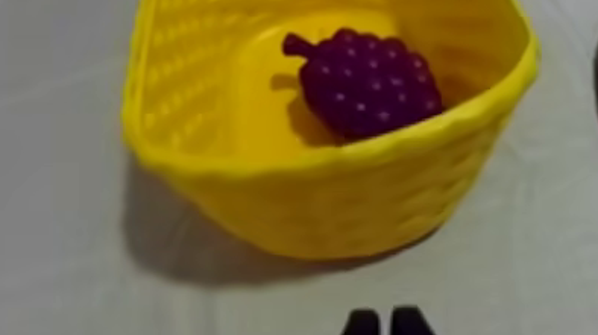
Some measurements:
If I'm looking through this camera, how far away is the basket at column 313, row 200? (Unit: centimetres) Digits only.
24.9
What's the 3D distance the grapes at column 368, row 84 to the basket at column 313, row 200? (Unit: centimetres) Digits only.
10.6
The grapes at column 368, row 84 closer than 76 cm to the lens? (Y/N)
Y
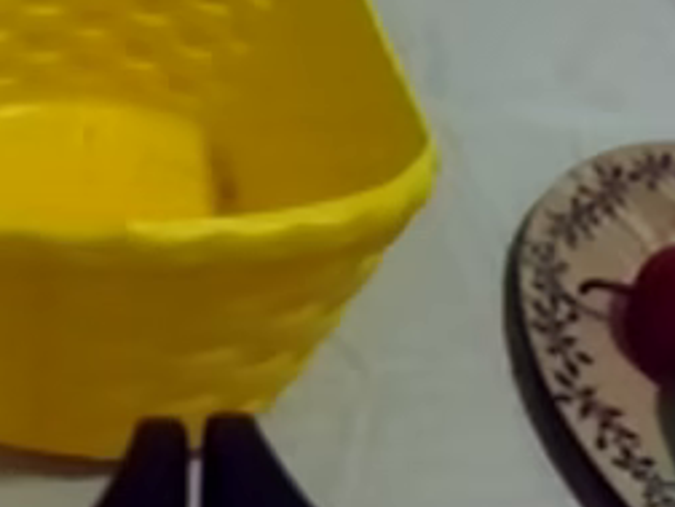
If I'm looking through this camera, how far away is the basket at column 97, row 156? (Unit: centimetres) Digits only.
45.5
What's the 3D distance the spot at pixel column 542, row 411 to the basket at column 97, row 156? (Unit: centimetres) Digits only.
22.2
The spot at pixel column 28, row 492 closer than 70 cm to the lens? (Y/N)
Y
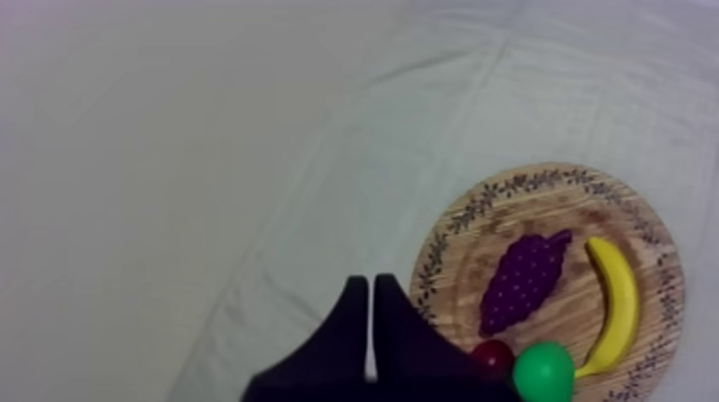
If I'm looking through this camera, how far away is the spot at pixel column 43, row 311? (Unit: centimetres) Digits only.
38.1
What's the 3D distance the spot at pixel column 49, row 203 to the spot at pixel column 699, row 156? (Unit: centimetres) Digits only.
77.4
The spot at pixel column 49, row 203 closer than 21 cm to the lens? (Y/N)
N
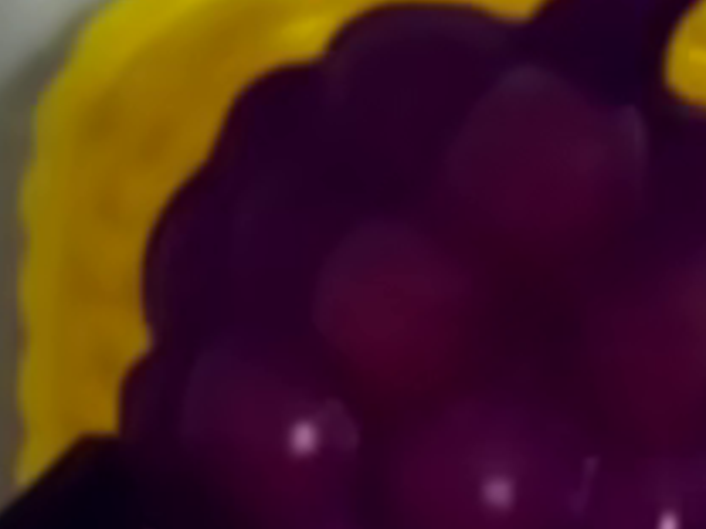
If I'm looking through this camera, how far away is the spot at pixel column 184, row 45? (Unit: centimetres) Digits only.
25.7
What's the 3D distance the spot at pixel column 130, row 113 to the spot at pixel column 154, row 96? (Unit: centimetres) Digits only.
0.7
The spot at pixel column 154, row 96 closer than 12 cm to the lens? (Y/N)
N
